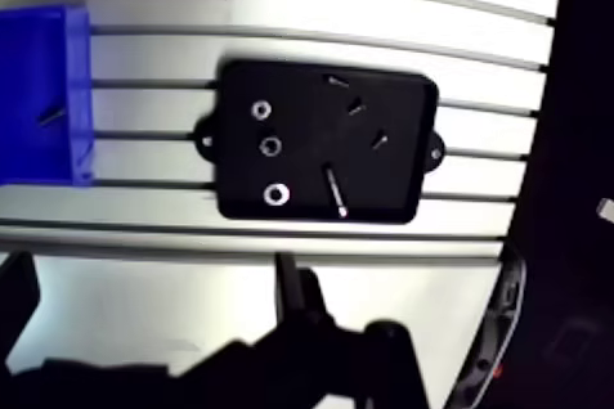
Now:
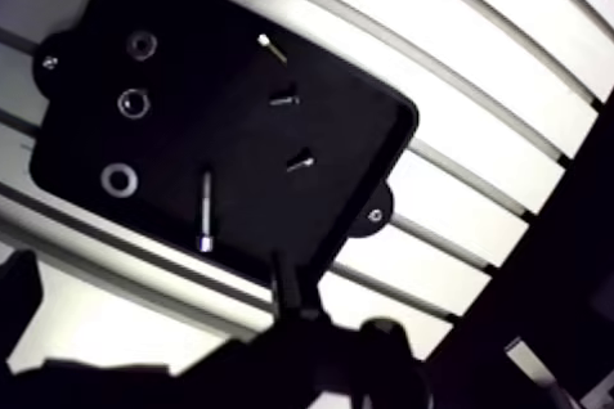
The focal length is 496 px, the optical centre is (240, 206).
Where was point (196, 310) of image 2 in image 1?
[349, 256]
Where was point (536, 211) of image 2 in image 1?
[538, 109]
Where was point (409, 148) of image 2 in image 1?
[440, 105]
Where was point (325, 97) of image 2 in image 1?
[379, 97]
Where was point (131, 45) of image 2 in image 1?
[254, 112]
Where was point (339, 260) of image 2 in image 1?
[424, 190]
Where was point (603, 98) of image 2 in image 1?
[553, 15]
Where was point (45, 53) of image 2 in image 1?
[200, 136]
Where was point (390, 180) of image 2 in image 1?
[436, 129]
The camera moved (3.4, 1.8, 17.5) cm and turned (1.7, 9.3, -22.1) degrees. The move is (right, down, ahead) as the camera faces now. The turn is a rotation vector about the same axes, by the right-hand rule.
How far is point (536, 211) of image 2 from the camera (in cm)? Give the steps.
Match in image 1: (538, 109)
Lens distortion: too large to triangulate
Depth by eye ≈ 31.5 cm
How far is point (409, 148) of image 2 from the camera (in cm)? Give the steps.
Match in image 1: (440, 105)
Lens distortion: too large to triangulate
Depth by eye ≈ 30.5 cm
